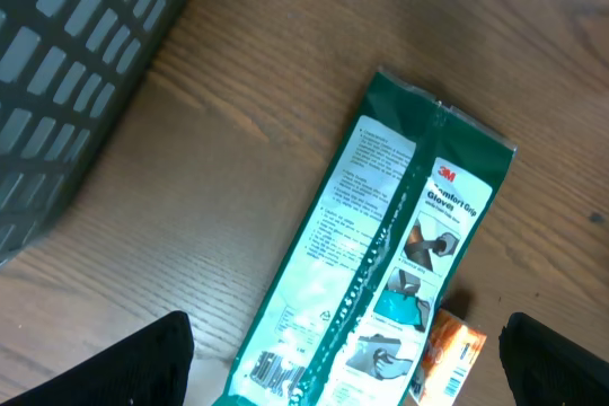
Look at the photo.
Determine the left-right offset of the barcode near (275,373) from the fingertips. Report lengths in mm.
Left 52 mm.
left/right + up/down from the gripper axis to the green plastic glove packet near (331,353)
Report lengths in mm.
Left 10 mm and down 155 mm.
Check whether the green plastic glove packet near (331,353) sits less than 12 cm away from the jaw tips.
No.
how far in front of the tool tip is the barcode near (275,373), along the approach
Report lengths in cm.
12.3 cm.
